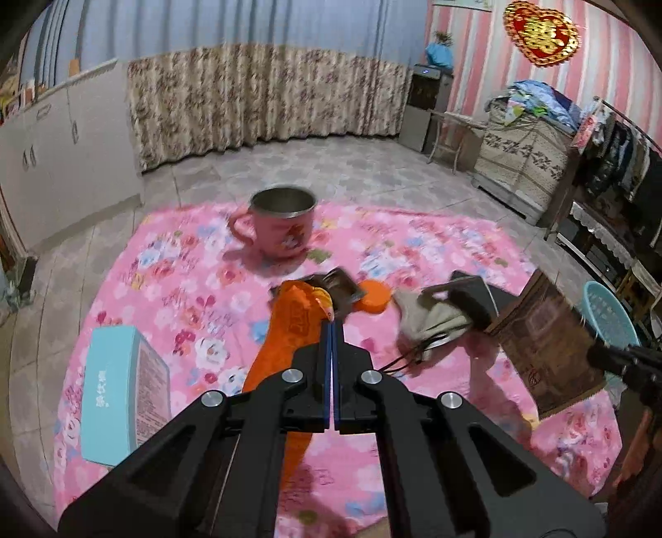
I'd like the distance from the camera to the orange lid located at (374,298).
about 26.8 cm
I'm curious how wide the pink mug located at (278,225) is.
about 9.4 cm
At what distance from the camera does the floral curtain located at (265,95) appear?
about 179.8 cm
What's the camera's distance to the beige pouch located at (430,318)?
about 22.9 cm
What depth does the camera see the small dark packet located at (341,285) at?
about 27.8 cm
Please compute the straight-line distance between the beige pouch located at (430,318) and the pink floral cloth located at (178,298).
about 26.6 cm
